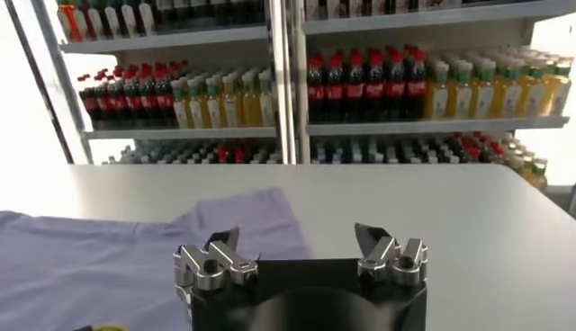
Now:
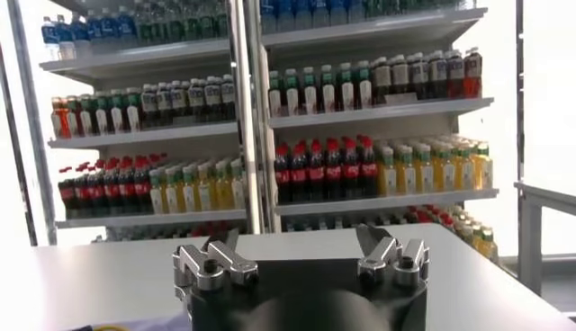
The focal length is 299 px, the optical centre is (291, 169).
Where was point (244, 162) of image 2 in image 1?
[273, 73]
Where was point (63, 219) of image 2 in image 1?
[91, 130]
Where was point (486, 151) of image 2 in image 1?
[566, 71]
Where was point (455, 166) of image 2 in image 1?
[522, 88]
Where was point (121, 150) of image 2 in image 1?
[139, 56]
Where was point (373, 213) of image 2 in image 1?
[412, 137]
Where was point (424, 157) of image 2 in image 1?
[485, 76]
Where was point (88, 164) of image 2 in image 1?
[106, 71]
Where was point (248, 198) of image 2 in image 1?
[278, 112]
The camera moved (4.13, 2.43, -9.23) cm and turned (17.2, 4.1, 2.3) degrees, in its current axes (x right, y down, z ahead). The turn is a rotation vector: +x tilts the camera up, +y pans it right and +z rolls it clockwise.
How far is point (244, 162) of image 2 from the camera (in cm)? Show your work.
In image 1: (273, 73)
Lens distortion: small
With the camera's turn undone = (273, 73) rotated by (-17.2, -4.1, -2.3) degrees = (251, 167)
Disparity in x = 251 − 244 = 7 px, too small to triangulate
Estimated depth ≈ 111.1 cm
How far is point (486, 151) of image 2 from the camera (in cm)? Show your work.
In image 1: (566, 71)
Lens distortion: small
With the camera's turn undone = (566, 71) rotated by (-17.2, -4.1, -2.3) degrees = (514, 158)
Disparity in x = 514 − 486 = 28 px
Pixels from centre = 514 − 291 = 223 px
Depth = (focal length × move right − pixels from centre × move ahead) ÷ disparity = (299 × 4.13 − 223 × (-9.23)) ÷ 28 = (1234.87 − (-2058.29)) ÷ 28 = 3293.16 ÷ 28 = 117.6 cm
